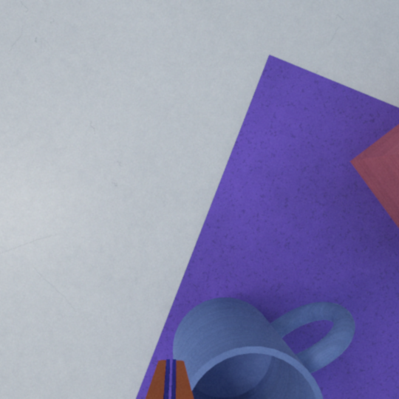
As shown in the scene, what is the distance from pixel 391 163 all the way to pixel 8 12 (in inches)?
9.58

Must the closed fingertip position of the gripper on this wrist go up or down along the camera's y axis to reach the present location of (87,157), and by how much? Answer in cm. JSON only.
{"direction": "up", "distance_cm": 8.5}

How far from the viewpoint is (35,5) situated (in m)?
0.23

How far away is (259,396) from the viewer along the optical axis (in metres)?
0.23

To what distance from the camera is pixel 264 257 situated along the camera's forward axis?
241 mm

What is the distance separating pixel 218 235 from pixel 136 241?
5.3cm

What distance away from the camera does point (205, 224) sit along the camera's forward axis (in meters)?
0.24

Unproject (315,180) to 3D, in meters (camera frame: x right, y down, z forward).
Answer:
(0.075, -0.012, 0.243)

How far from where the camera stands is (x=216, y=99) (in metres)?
0.24

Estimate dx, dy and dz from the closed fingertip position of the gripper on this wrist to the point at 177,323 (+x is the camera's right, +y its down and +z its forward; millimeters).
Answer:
(-4, 21, 106)

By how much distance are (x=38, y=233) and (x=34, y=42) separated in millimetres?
119

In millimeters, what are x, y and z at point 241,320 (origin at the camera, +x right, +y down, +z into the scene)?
(22, 64, 197)

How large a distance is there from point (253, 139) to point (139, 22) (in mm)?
103

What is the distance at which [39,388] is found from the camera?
0.756ft

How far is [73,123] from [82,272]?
3.71 inches

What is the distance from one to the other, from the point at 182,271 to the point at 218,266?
0.077ft

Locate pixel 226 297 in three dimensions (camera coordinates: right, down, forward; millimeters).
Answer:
(17, 63, 237)

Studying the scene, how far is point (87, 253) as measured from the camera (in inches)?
9.12

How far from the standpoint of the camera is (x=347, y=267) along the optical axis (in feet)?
0.81

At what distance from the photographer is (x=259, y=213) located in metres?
0.24
